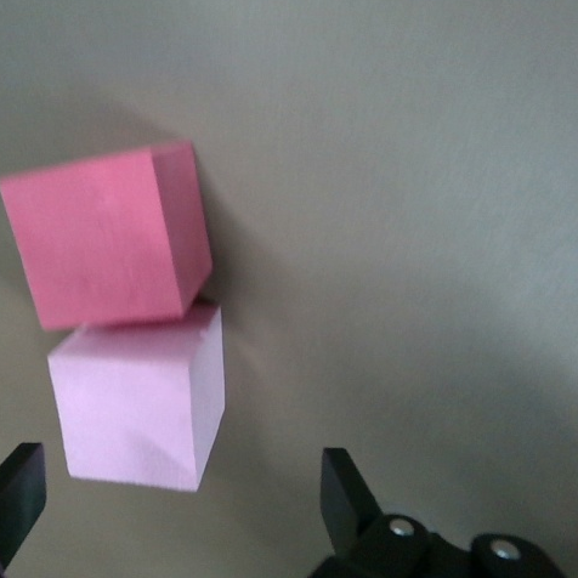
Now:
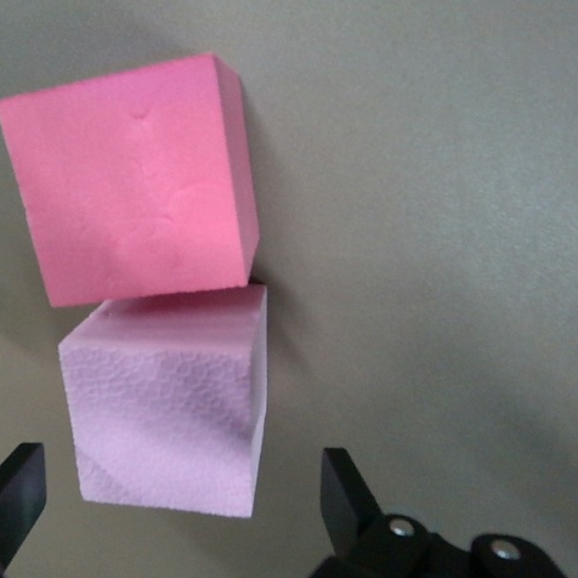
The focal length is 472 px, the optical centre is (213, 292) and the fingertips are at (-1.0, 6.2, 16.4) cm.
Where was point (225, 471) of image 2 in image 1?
[175, 455]
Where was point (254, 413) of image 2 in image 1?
[198, 410]
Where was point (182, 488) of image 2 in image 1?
[144, 467]
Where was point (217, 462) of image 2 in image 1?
[169, 448]
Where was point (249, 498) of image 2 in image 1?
[194, 475]
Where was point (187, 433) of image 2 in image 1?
[145, 426]
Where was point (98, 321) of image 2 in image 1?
[80, 336]
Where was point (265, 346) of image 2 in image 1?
[219, 348]
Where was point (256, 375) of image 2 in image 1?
[204, 378]
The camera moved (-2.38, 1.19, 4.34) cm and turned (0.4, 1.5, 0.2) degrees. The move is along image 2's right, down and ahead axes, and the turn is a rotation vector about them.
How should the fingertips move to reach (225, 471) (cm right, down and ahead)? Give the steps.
In image 1: (175, 455)
Lens distortion: small
Without the rotation = (175, 455) rotated by (-0.4, -1.5, -0.2) degrees = (163, 459)
Parallax in x = 163 − 225 = -62 px
Pixels from centre = 163 − 213 = -50 px
Depth = (focal length × move right − pixels from centre × move ahead) / parallax = (472 × (-2.38) − (-50) × 4.34) / (-62) = (-1123.36 − (-217)) / (-62) = -906.36 / (-62) = 14.6 cm
Right of the camera = (x − centre x) × depth / focal length = (225 − 213) × 14.6 / 472 = 0.4 cm
Down from the camera = (y − centre y) × depth / focal length = (471 − 292) × 14.6 / 472 = 5.5 cm
Offset = (right, down, depth) − fingertips = (0.4, 5.5, 14.6) − (-1.0, 6.2, 16.4) = (1.4, -0.7, -1.8) cm
Between the fingers? yes
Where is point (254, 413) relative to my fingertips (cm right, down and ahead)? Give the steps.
In image 1: (198, 410)
Lens distortion: small
Without the rotation = (198, 410) rotated by (-0.4, -1.5, -0.2) degrees = (186, 414)
Parallax in x = 186 − 254 = -68 px
Pixels from centre = 186 − 213 = -27 px
Depth = (focal length × move right − pixels from centre × move ahead) / parallax = (472 × (-2.38) − (-27) × 4.34) / (-68) = (-1123.36 − (-117.18)) / (-68) = -1006.18 / (-68) = 14.8 cm
Right of the camera = (x − centre x) × depth / focal length = (254 − 213) × 14.8 / 472 = 1.3 cm
Down from the camera = (y − centre y) × depth / focal length = (413 − 292) × 14.8 / 472 = 3.8 cm
Offset = (right, down, depth) − fingertips = (1.3, 3.8, 14.8) − (-1.0, 6.2, 16.4) = (2.3, -2.4, -1.6) cm
Between the fingers? no
